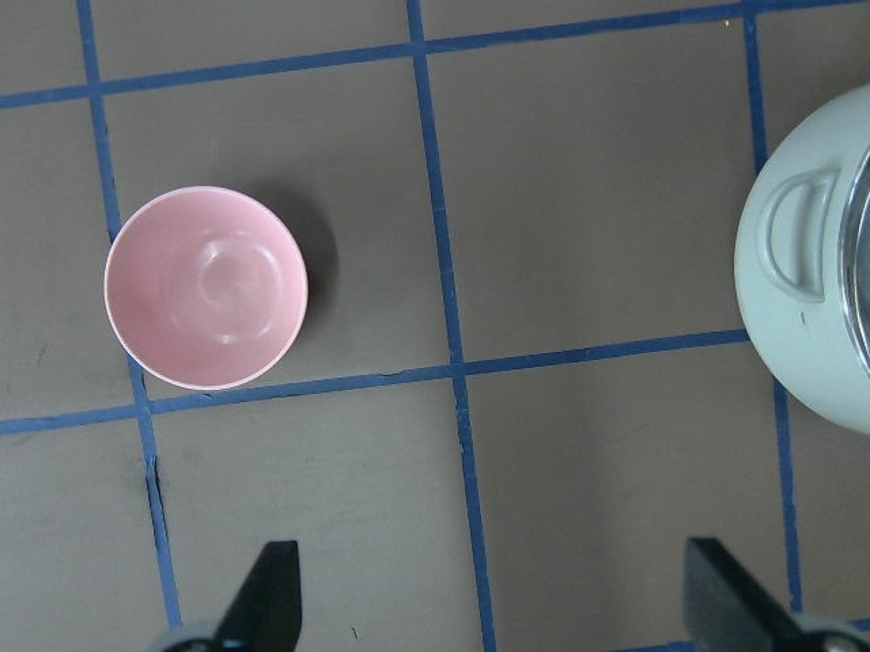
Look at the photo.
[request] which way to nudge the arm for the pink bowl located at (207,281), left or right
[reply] left
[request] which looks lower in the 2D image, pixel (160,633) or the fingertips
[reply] pixel (160,633)
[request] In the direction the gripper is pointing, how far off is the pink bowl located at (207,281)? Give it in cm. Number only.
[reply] 30.9
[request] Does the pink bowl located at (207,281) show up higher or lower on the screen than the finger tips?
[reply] higher
